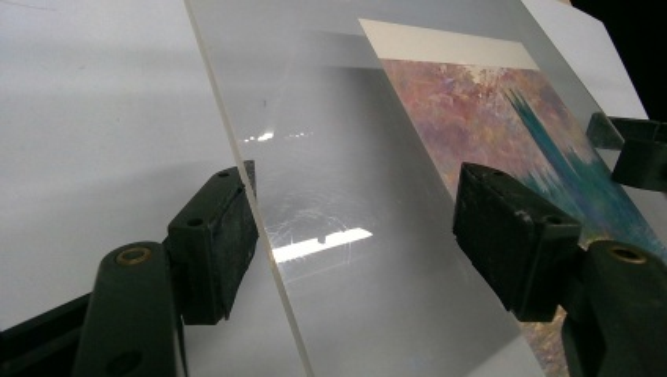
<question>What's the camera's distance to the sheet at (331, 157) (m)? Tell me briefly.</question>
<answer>In this image, the depth of the sheet at (331, 157) is roughly 0.141 m.</answer>
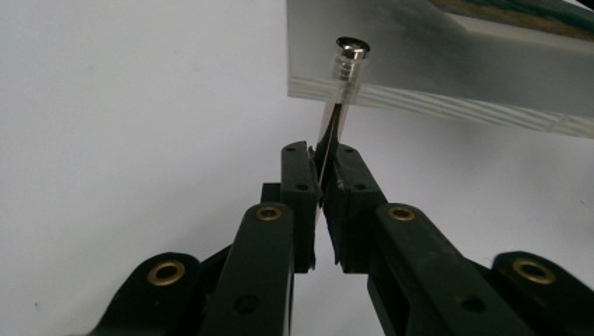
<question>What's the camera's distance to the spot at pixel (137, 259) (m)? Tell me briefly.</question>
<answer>In this image, the depth of the spot at pixel (137, 259) is roughly 0.141 m.</answer>
